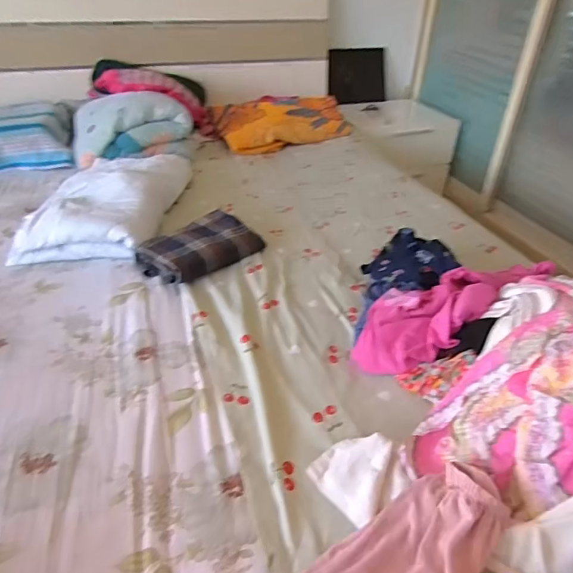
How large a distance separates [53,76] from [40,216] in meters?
1.494

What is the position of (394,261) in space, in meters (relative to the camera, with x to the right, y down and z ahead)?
(0.236, -0.055, 1.020)

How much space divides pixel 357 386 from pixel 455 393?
16.3cm

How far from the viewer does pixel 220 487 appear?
0.638 metres

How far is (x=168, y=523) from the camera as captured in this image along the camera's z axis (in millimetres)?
595

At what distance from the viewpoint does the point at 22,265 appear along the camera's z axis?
1088 millimetres

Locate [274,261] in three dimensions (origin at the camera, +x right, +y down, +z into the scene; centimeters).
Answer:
(-2.9, -6.0, 110.2)

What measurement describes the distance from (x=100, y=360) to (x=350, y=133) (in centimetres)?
143.8

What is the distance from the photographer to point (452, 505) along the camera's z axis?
56.9 centimetres

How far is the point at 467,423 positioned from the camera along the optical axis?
677 millimetres

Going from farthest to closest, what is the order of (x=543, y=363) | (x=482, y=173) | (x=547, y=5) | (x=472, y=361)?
(x=482, y=173)
(x=547, y=5)
(x=472, y=361)
(x=543, y=363)

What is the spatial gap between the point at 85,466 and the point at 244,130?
132.2 centimetres

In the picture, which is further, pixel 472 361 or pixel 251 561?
pixel 472 361

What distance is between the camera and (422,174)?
2256 mm

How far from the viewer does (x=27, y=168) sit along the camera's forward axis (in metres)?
1.541

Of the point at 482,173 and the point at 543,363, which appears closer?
the point at 543,363

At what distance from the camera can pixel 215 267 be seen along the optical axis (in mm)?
1067

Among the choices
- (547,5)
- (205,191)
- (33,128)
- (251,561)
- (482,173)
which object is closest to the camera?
(251,561)

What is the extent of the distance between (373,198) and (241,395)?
884mm

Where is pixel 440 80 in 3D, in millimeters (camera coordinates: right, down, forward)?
(804, -1074, 2440)

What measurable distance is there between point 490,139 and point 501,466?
2.031 metres

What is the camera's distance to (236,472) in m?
0.658
